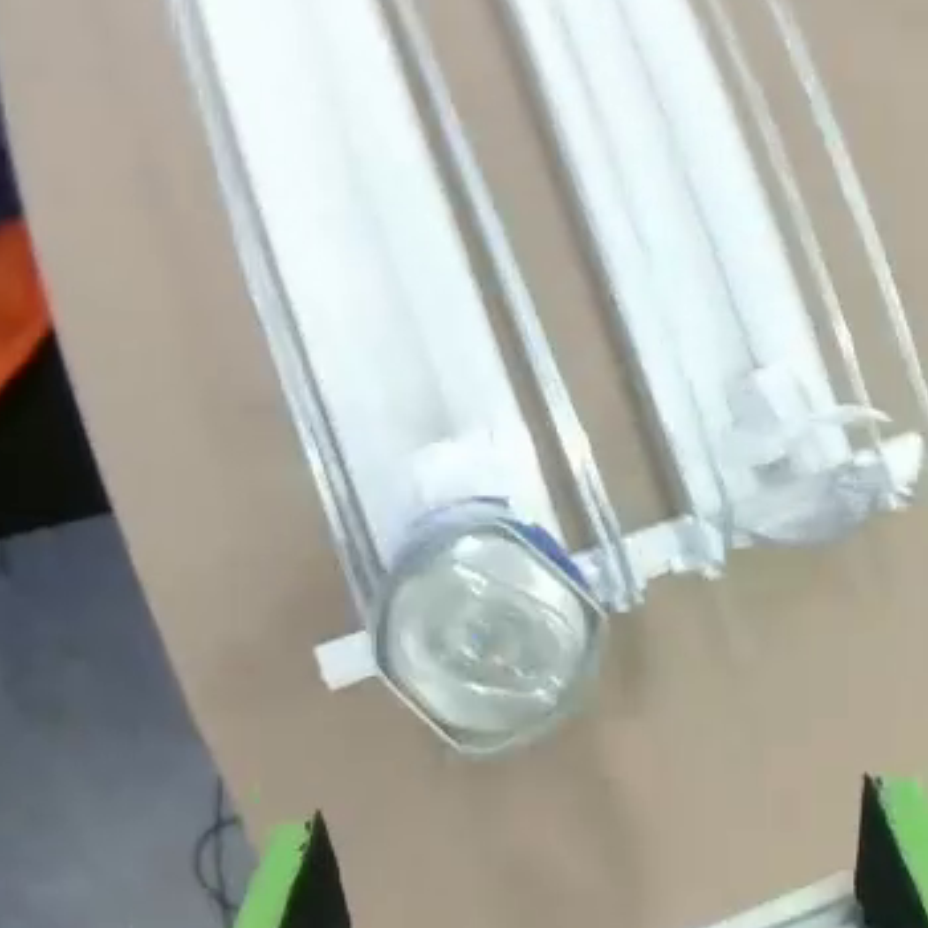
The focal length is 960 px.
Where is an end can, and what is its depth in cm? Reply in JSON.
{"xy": [483, 645], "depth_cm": 21.4}
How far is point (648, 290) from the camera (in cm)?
34.3
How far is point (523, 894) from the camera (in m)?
0.37
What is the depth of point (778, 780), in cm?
37.9
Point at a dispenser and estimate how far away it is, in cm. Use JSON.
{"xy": [348, 218], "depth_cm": 32.8}
